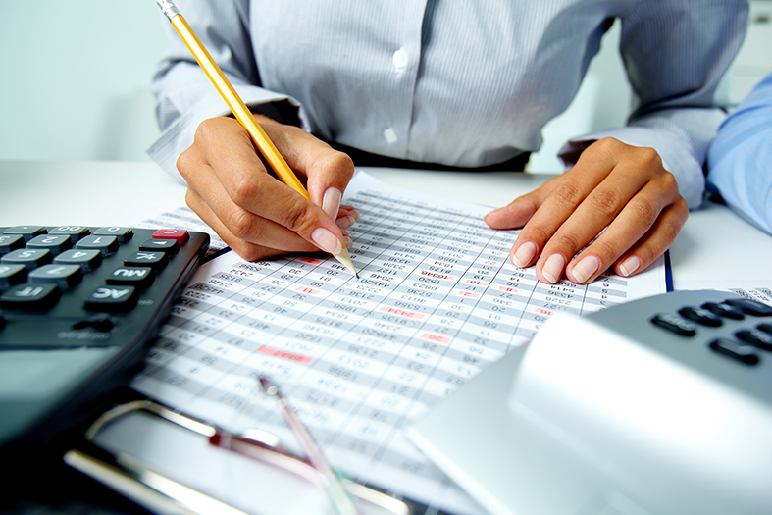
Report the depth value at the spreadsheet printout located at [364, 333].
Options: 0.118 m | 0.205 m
0.205 m
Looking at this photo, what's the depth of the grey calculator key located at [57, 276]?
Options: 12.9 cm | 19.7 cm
19.7 cm
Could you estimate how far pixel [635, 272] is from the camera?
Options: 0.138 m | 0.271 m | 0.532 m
0.271 m
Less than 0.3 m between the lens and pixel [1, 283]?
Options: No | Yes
Yes
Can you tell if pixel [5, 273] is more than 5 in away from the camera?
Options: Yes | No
Yes
